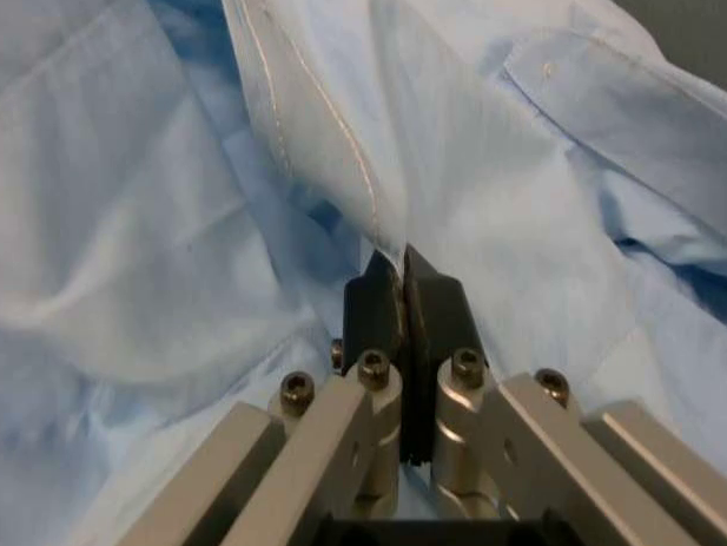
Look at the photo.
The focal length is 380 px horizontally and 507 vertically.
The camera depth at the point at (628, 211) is 16.3 cm.
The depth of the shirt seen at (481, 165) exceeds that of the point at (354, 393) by 7.3 cm.
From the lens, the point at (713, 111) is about 13.6 cm away.
